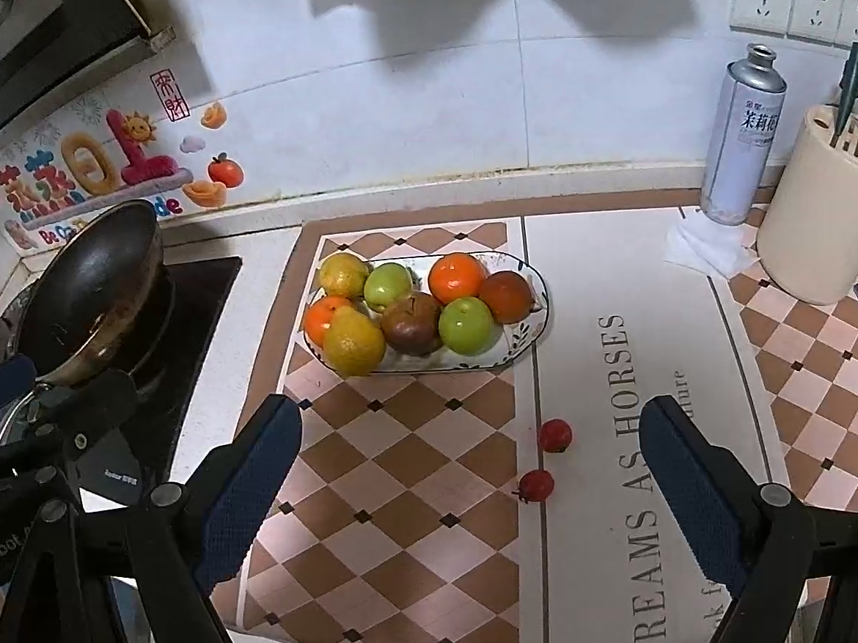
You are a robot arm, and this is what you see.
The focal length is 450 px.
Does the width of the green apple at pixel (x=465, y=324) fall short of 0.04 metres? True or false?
false

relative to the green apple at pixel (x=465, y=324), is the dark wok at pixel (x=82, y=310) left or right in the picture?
left

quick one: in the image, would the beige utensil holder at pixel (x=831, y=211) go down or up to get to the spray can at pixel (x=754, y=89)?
up

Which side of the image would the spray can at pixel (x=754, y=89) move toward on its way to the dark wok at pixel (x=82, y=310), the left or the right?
left

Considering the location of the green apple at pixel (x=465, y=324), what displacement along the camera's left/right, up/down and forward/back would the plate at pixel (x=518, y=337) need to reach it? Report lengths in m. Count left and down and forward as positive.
(0.055, -0.019, -0.040)

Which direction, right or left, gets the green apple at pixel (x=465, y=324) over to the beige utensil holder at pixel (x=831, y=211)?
right

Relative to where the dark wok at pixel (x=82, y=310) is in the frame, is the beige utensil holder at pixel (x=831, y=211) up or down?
up

